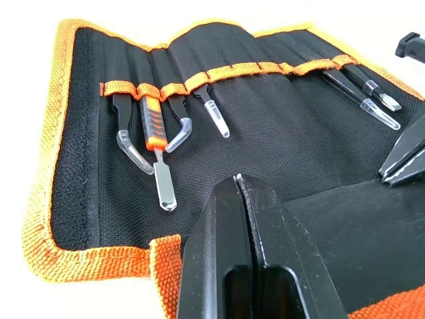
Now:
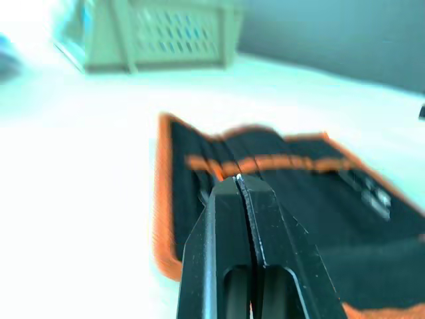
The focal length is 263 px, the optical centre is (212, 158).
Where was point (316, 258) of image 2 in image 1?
on the gripper
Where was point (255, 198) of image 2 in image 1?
on the gripper
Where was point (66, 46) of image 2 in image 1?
out of view
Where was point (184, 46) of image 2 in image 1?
out of view
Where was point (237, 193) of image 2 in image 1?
on the gripper
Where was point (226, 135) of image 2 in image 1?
[162, 49]
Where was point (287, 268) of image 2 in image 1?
on the gripper
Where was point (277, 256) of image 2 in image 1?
on the gripper
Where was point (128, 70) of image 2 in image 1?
out of view
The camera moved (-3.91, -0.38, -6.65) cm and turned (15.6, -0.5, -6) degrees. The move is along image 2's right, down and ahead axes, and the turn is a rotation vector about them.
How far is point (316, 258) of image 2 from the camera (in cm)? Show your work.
Same point in image 1: it moves with the camera, so can't triangulate
Estimated depth ~ 6.0 cm
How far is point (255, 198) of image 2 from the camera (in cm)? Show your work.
Same point in image 1: it moves with the camera, so can't triangulate
Estimated depth ~ 7.2 cm
